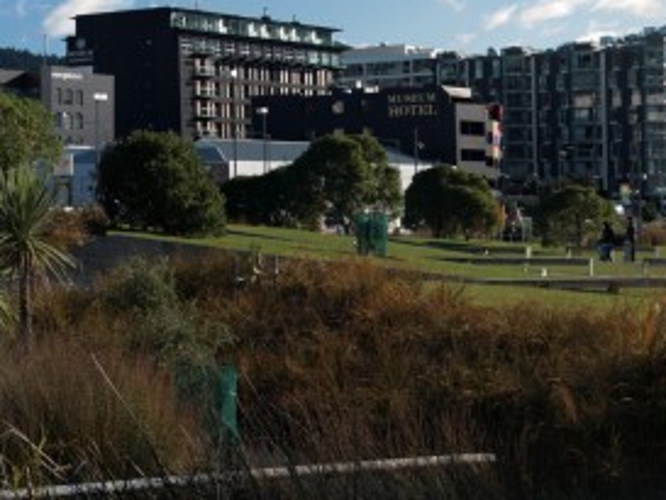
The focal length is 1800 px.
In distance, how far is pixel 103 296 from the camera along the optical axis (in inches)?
810

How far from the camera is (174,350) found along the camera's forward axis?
51.5ft

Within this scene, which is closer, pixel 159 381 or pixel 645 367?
pixel 159 381

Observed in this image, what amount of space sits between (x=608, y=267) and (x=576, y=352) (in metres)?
22.2

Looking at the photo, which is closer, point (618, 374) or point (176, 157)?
point (618, 374)

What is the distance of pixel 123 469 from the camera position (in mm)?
7254

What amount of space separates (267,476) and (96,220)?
33.2 m

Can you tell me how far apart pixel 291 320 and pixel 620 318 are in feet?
13.8

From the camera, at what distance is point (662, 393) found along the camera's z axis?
1333 cm

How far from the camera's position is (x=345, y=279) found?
19.7 meters

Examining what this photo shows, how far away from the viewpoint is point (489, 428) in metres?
10.6

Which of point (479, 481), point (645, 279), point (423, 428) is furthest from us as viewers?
point (645, 279)

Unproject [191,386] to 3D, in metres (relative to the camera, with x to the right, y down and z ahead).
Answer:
(-0.89, 0.86, 11.29)

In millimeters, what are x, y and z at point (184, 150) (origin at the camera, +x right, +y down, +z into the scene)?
(-3202, -2149, 39156)

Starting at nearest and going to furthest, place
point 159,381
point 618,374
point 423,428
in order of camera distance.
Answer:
1. point 423,428
2. point 159,381
3. point 618,374

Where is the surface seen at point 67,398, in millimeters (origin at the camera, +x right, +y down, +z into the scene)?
(-1342, 753, 9136)

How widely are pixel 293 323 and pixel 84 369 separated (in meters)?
8.79

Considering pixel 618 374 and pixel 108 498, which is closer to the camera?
pixel 108 498

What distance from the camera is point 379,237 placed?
34.7 meters

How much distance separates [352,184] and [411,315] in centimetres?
4779

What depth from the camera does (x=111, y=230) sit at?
38016mm

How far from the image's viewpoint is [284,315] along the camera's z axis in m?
18.9

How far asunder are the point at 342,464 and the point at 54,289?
16.8 metres
